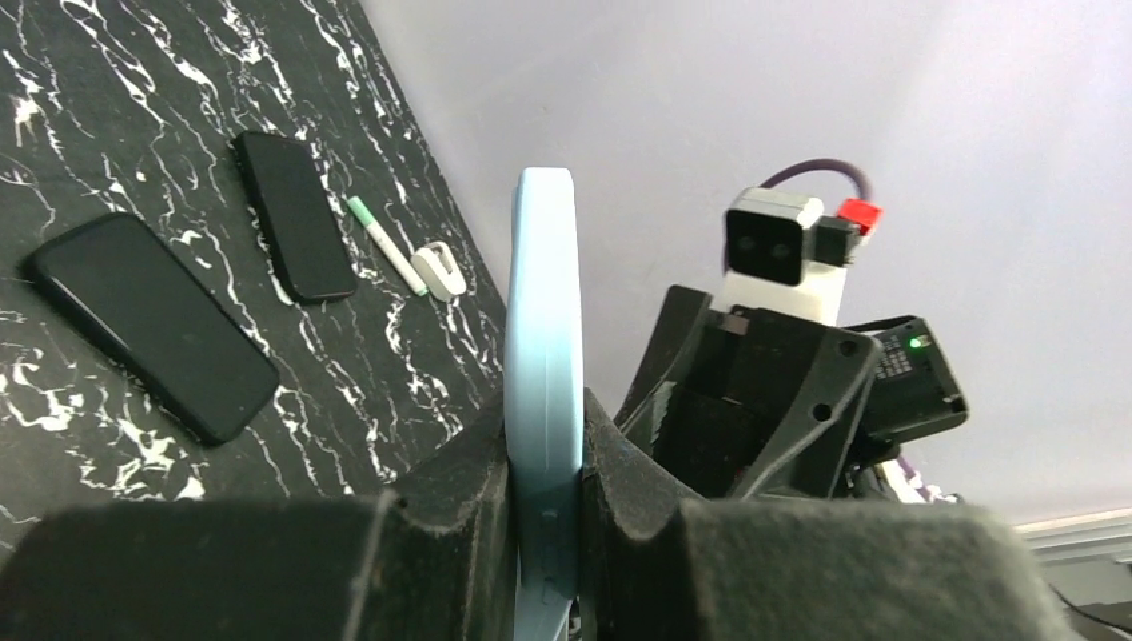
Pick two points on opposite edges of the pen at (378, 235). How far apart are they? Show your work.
Actual span ~ 12.2 cm
Opposite edges: (350, 198), (424, 294)
Apparent span = sqrt((424 - 350)**2 + (294 - 198)**2) = 121 px
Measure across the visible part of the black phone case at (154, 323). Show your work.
Actual span ~ 7.4 cm
Opposite edges: (116, 361), (198, 280)
Apparent span = sqrt((198 - 116)**2 + (361 - 280)**2) = 115 px
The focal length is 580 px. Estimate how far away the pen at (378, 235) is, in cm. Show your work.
Depth = focal length * actual span / apparent span = 580 * 12.2 / 121 = 58.5 cm
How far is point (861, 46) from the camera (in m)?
0.612
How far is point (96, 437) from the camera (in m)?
0.314
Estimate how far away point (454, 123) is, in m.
0.780
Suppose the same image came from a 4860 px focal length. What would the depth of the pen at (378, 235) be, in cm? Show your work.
Depth = focal length * actual span / apparent span = 4860 * 12.2 / 121 = 490.0 cm
